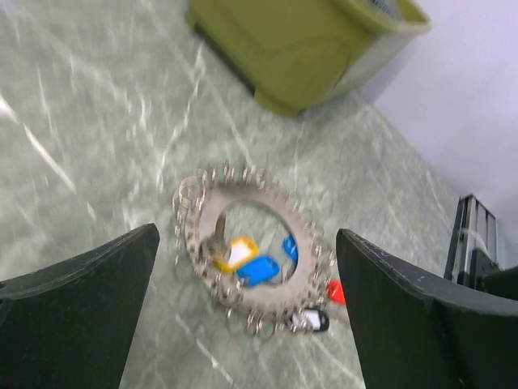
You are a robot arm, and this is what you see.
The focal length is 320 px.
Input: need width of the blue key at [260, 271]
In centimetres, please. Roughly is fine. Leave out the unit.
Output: 2
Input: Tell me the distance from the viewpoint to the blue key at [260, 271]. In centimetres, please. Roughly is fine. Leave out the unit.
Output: 27
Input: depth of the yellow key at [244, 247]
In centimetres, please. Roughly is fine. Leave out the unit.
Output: 28
